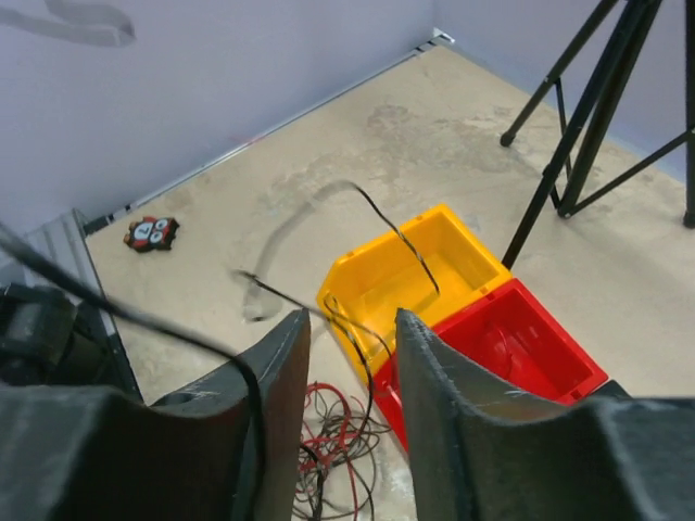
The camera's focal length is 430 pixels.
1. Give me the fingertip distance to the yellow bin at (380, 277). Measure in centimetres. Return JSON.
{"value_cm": 36.2}
